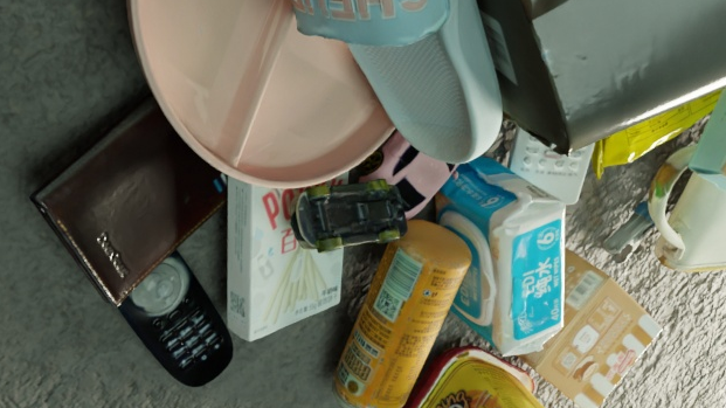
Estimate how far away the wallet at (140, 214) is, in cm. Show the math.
Opposite edges: (75, 259), (199, 156)
Actual size: about 9.7 cm
Size in pixels = sqrt((199 - 75)^2 + (259 - 156)^2) = 161 px
Focal length: about 1070 px
Depth = focal length * actual size / size in pixels = 1070 * 9.7 / 161 = 64.5 cm
